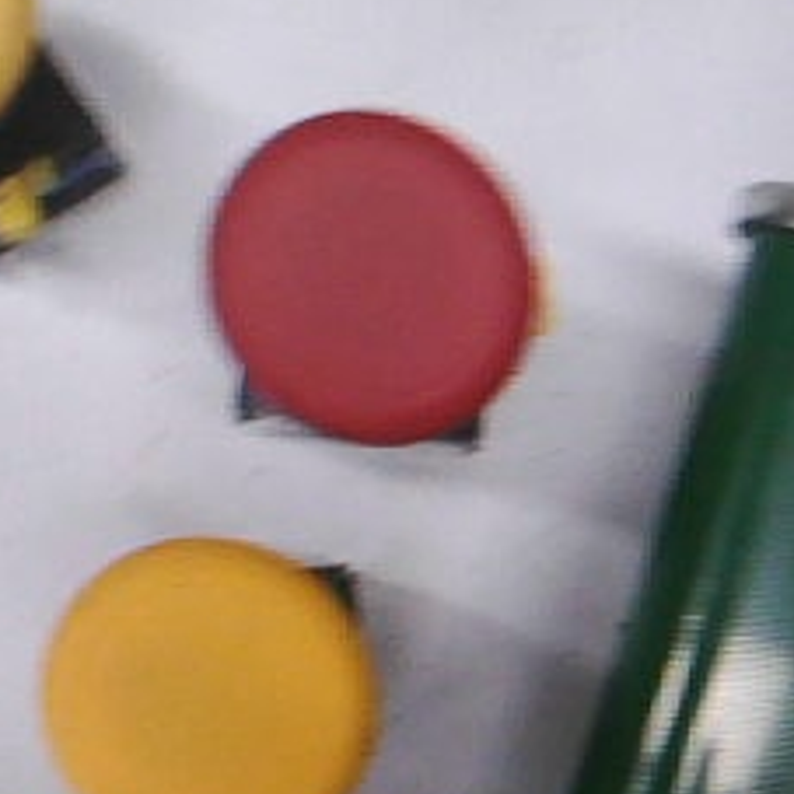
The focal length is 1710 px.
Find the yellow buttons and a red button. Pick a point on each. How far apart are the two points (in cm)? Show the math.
Yellow buttons: at (211, 704), depth: about 19.4 cm
Red button: at (372, 278), depth: about 19.4 cm
Gap in the image plane: about 5.2 cm
Depth gap = 19.4 - 19.4 = 0.0 cm
Total distance = sqrt(gap in the image plane^2 + depth gap^2) = sqrt(5.2^2 + 0.0^2) = 5.2 cm
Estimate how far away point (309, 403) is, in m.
0.194
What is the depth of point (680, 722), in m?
0.206
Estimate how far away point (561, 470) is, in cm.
27.1
